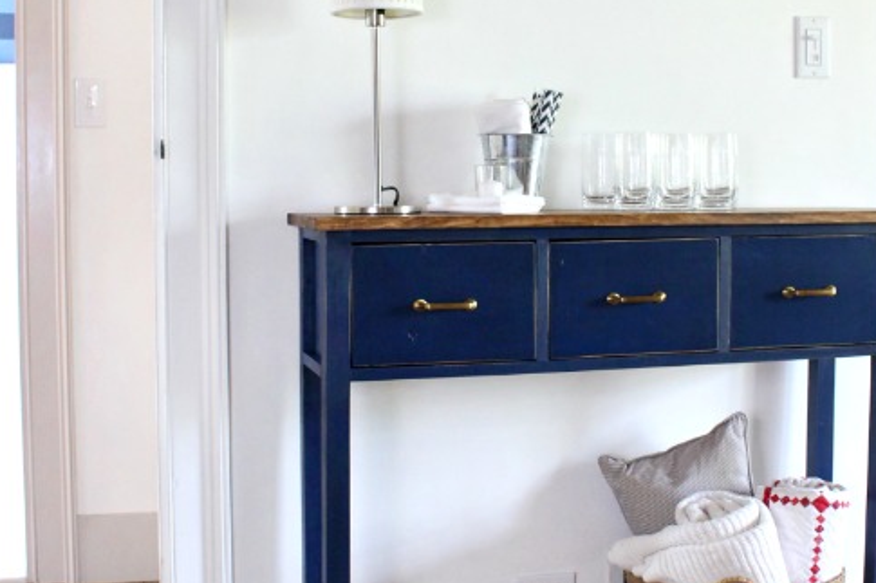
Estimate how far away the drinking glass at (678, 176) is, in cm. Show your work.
Edge pixels: (678, 135), (678, 209)
Actual size ≈ 13.0 cm
Size in the image = 209 - 135 = 74 px
Focal length ≈ 1360 px
Depth = focal length × actual size / size in the image = 1360 × 13.0 / 74 = 238.9 cm
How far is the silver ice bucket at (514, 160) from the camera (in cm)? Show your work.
Edge pixels: (481, 146), (546, 146)
Actual size ≈ 10.9 cm
Size in the image = 546 - 481 = 65 px
Depth = focal length × actual size / size in the image = 1360 × 10.9 / 65 = 228.1 cm
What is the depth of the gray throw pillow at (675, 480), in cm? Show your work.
Edge pixels: (614, 499), (750, 455)
Actual size ≈ 24.8 cm
Size in the image = √((750 - 614)² + (499 - 455)²) = 143 px
Depth = focal length × actual size / size in the image = 1360 × 24.8 / 143 = 235.9 cm
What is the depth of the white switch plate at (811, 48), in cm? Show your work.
Edge pixels: (810, 16), (810, 80)
Actual size ≈ 12.1 cm
Size in the image = 80 - 16 = 64 px
Depth = focal length × actual size / size in the image = 1360 × 12.1 / 64 = 257.1 cm
